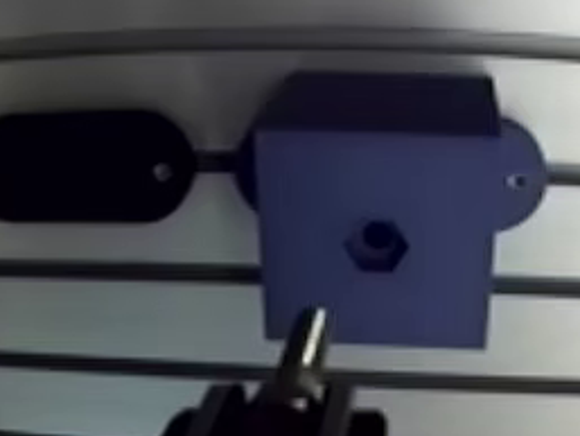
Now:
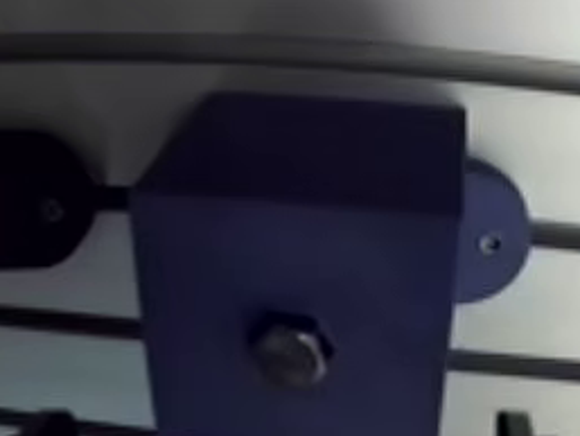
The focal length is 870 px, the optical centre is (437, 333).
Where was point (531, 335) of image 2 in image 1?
[553, 259]
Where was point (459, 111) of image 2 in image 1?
[488, 79]
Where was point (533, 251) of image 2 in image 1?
[550, 188]
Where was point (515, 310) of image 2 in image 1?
[539, 239]
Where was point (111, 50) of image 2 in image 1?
[209, 43]
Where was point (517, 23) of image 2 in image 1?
[528, 9]
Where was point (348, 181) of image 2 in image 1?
[414, 121]
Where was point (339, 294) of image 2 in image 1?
[412, 202]
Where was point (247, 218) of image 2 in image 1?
[343, 146]
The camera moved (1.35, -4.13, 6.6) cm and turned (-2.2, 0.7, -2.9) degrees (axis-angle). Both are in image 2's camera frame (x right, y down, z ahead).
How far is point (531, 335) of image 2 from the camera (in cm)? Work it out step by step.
Same point in image 1: (553, 259)
Lens distortion: small
With the camera's turn undone = (553, 259) rotated by (2.2, -0.7, 2.9) degrees = (547, 231)
Shift in y = 231 − 335 = -104 px
Pixels from centre = 231 − 333 = -102 px
Depth = (focal length × move down − pixels from centre × move ahead) ÷ shift = (870 × (-4.13) − (-102) × 6.6) ÷ (-104) = (-3593.1 − (-673.2)) ÷ (-104) = -2919.9 ÷ (-104) = 28.1 cm
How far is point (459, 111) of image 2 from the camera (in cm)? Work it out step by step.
Same point in image 1: (488, 79)
Lens distortion: too large to triangulate
Estimated depth ≈ 23.6 cm
